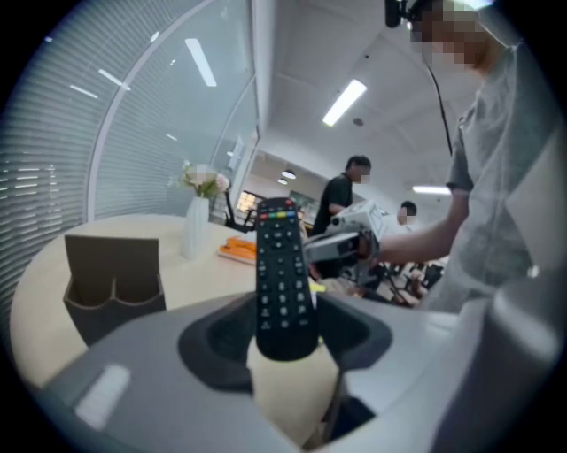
Operator: Where in the image can you see the black remote?
Robot: 282,274
